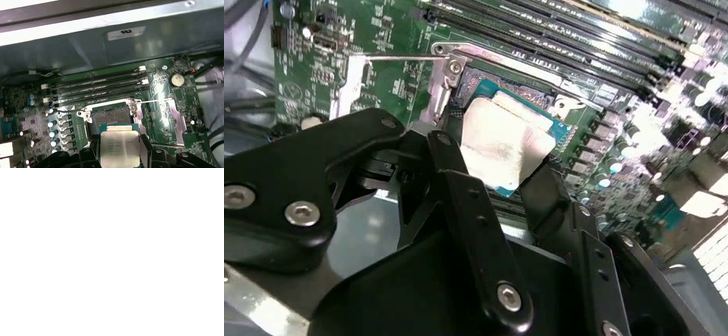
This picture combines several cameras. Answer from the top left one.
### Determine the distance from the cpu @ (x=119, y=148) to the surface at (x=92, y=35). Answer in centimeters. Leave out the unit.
11.8

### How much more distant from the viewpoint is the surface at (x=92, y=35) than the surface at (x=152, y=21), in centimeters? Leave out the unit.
2.5

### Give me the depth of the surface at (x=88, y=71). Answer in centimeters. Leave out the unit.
22.2

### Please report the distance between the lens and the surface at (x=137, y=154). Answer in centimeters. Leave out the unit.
14.9

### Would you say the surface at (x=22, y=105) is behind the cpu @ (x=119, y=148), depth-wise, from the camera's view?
yes

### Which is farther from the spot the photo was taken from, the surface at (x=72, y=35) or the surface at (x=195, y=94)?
surface at (x=195, y=94)

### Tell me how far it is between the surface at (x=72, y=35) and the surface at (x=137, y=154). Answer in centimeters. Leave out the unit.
13.4

